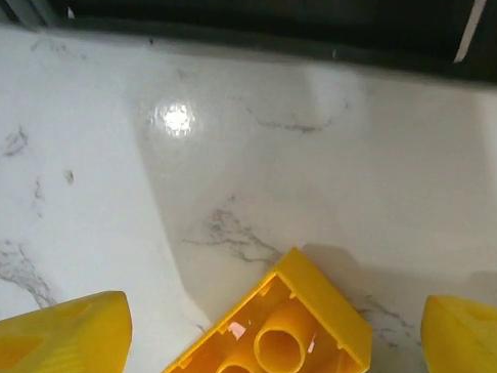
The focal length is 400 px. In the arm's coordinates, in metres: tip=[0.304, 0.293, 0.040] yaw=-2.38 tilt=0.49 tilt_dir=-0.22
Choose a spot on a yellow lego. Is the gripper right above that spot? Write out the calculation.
Yellow lego: at (292, 342)
Spot straight below the gripper: (285, 302)
Offset right in the picture ≈ 0.001 m
Offset up in the picture ≈ -0.011 m
Picture right, in the arm's axes = (cos(yaw), sin(yaw)) = (cos(-2.38), sin(-2.38)) = (-0.724, -0.690)
Picture up, in the arm's axes = (-sin(yaw), cos(yaw)) = (0.690, -0.724)
Move = offset right × picture right + offset up × picture up = 0.001 × (-0.724, -0.690) + (-0.011) × (0.690, -0.724) = (-0.008, 0.007) m
Target = tip + move = (0.304, 0.293) + (-0.008, 0.007) = (0.296, 0.300) m
Length of the move = √((-0.008)² + 0.007²) = 0.011 m
Lined up (within 0.02 m)? 0.011 < 0.02, so yes
